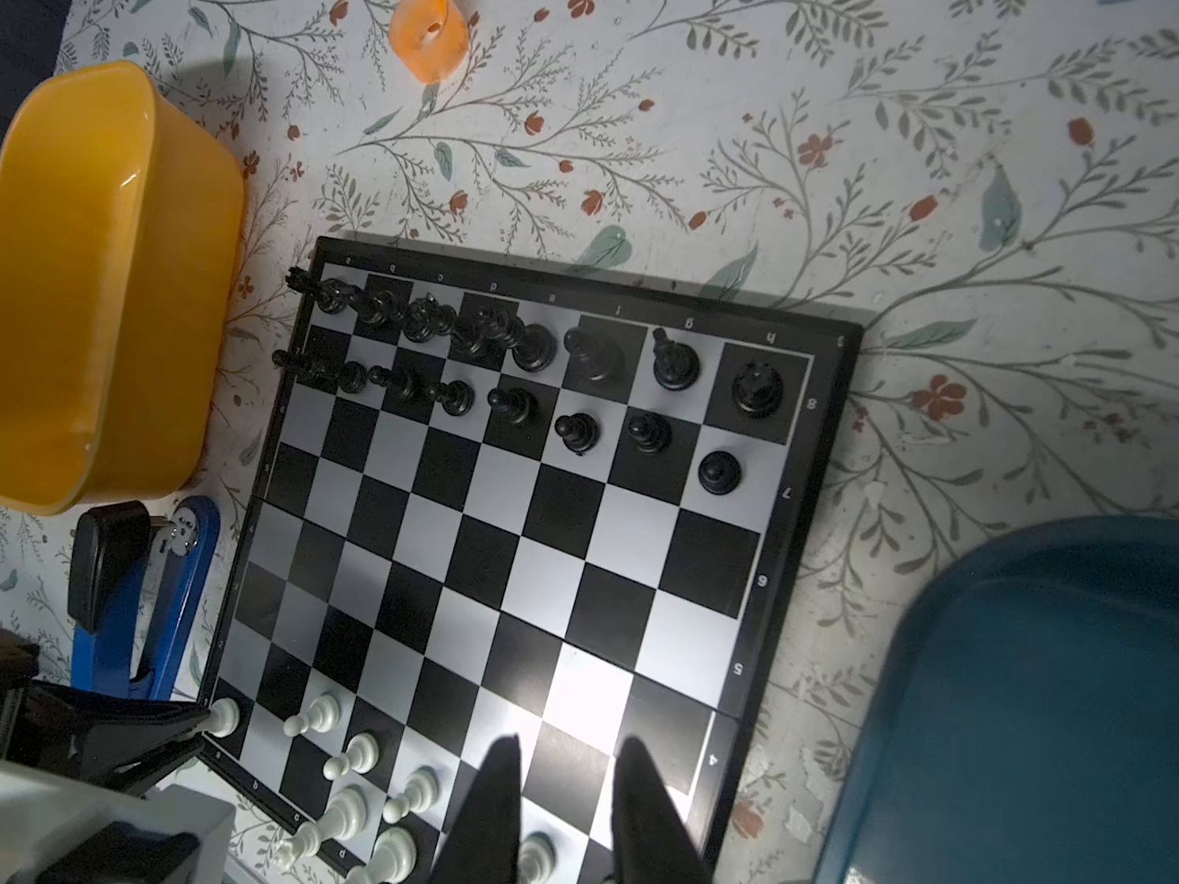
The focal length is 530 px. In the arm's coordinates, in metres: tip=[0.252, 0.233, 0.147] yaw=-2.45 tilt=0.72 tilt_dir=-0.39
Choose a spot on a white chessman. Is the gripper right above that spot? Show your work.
White chessman: at (344, 817)
Spot straight below the gripper: (684, 651)
Gap right in the picture ~ -0.156 m
Gap up in the picture ~ -0.076 m
Picture right, in the arm's axes = (cos(yaw), sin(yaw)) = (cos(-2.45), sin(-2.45)) = (-0.770, -0.638)
Picture up, in the arm's axes = (-sin(yaw), cos(yaw)) = (0.638, -0.770)
Move = gap right * picture right + gap up * picture up = -0.156 * (-0.770, -0.638) + (-0.076) * (0.638, -0.770) = (0.072, 0.158) m
Goal = tip + move = (0.252, 0.233) + (0.072, 0.158) = (0.324, 0.391) m
Distance to move = sqrt(0.072**2 + 0.158**2) = 0.174 m
Lined up (within 0.02 m)? 0.174 >= 0.02, so no
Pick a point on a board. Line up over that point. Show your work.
Board: at (487, 583)
Spot straight below the gripper: (684, 651)
Gap right in the picture ~ -0.087 m
Gap up in the picture ~ 0.024 m
Picture right, in the arm's axes = (cos(yaw), sin(yaw)) = (cos(-2.45), sin(-2.45)) = (-0.770, -0.638)
Picture up, in the arm's axes = (-sin(yaw), cos(yaw)) = (0.638, -0.770)
Move = gap right * picture right + gap up * picture up = -0.087 * (-0.770, -0.638) + 0.024 * (0.638, -0.770) = (0.082, 0.037) m
Goal = tip + move = (0.252, 0.233) + (0.082, 0.037) = (0.334, 0.270) m
Distance to move = sqrt(0.082**2 + 0.037**2) = 0.090 m
Lined up before the move (within 0.02 m)? 0.090 >= 0.02, so no
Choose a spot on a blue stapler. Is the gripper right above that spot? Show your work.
Blue stapler: at (116, 533)
Spot straight below the gripper: (684, 651)
Gap right in the picture ~ -0.297 m
Gap up in the picture ~ 0.047 m
Picture right, in the arm's axes = (cos(yaw), sin(yaw)) = (cos(-2.45), sin(-2.45)) = (-0.770, -0.638)
Picture up, in the arm's axes = (-sin(yaw), cos(yaw)) = (0.638, -0.770)
Move = gap right * picture right + gap up * picture up = -0.297 * (-0.770, -0.638) + 0.047 * (0.638, -0.770) = (0.259, 0.153) m
Goal = tip + move = (0.252, 0.233) + (0.259, 0.153) = (0.511, 0.386) m
Distance to move = sqrt(0.259**2 + 0.153**2) = 0.301 m
Lined up (within 0.02 m)? 0.301 >= 0.02, so no
